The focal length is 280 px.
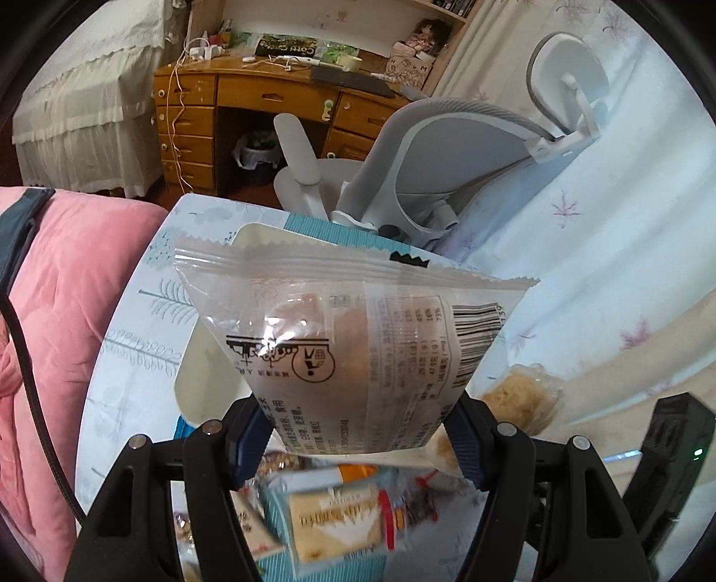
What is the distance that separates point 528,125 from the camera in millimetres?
289

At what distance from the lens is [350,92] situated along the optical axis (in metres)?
0.759

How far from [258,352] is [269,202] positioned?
143.3cm

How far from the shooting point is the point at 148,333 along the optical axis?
0.974 feet

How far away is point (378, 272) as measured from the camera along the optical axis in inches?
3.15

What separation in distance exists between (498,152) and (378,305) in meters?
0.562

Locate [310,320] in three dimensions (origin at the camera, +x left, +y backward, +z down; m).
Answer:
(0.012, -0.069, 0.004)

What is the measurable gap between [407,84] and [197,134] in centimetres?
99.5

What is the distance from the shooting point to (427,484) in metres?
0.302

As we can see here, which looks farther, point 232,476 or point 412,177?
point 412,177

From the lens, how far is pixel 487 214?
66.5 cm

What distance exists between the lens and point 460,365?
0.073 metres

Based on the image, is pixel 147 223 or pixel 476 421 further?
pixel 147 223

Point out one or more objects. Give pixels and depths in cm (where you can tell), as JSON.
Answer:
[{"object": "barcode", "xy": [474, 340], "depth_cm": 7.4}, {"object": "clear wrapped snack packet", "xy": [353, 340]}]

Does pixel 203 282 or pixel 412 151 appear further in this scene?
pixel 412 151

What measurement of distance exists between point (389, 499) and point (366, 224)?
524 millimetres

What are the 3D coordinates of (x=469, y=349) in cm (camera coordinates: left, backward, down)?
(-3.2, -7.3, 1.3)

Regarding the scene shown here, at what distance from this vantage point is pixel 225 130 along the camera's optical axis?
990 mm
